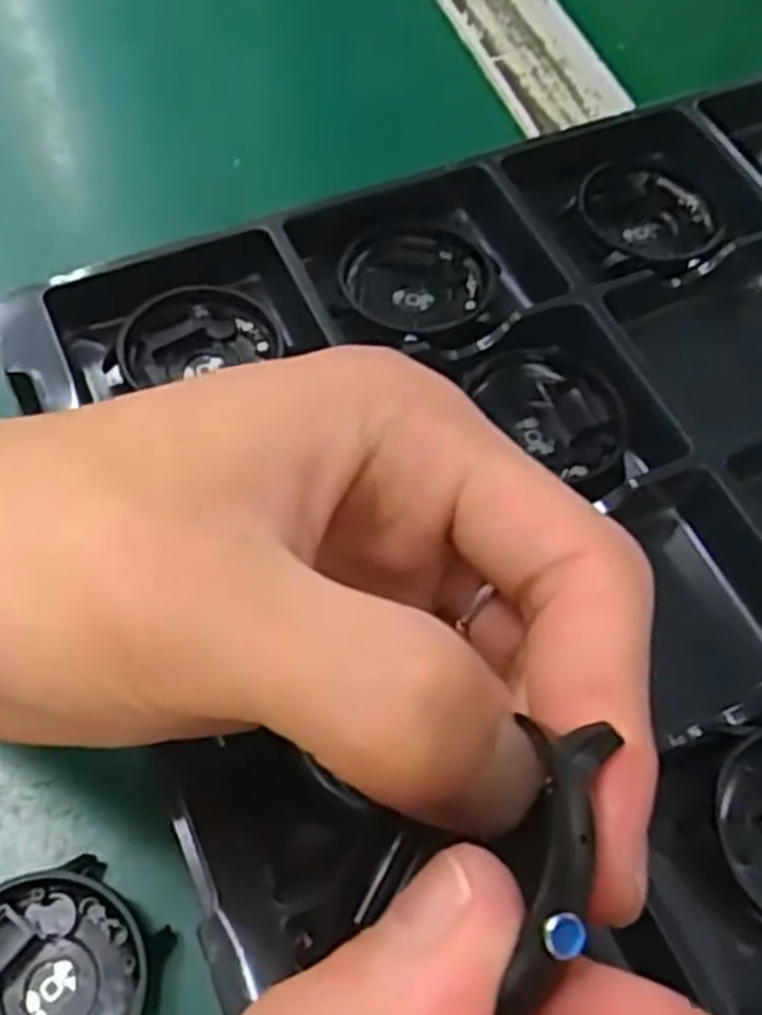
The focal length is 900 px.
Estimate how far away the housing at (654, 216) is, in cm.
27.8
